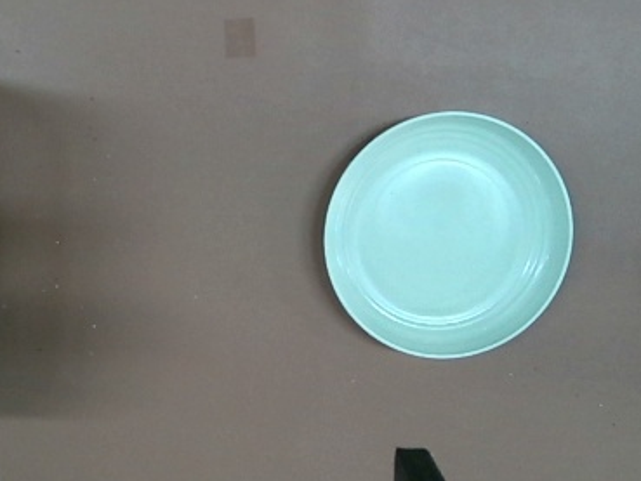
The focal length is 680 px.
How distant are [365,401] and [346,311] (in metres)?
0.081

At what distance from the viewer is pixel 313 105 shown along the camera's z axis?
541 millimetres

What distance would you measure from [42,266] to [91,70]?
0.542 ft

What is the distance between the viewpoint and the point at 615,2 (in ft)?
1.833

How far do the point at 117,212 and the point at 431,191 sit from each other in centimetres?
25.6

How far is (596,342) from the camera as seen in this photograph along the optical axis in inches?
23.81

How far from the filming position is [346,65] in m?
0.539

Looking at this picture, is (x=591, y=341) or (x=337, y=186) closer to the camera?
(x=337, y=186)

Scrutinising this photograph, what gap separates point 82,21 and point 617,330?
20.19 inches

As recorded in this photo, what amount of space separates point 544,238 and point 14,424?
18.46 inches

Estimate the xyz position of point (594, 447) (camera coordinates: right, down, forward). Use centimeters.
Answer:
(23.6, 17.9, 62.1)

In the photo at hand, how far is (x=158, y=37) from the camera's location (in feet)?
1.694

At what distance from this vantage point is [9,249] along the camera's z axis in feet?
1.732

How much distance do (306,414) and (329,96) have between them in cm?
26.8

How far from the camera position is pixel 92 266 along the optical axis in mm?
539

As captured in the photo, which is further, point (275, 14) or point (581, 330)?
point (581, 330)

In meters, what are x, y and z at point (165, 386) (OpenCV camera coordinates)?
(-0.131, 0.123, 0.564)

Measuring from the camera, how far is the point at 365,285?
560 millimetres

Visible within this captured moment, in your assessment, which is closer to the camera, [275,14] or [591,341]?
[275,14]

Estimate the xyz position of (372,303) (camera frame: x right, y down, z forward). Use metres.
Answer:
(0.041, 0.051, 0.561)

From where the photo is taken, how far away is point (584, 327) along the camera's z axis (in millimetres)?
601
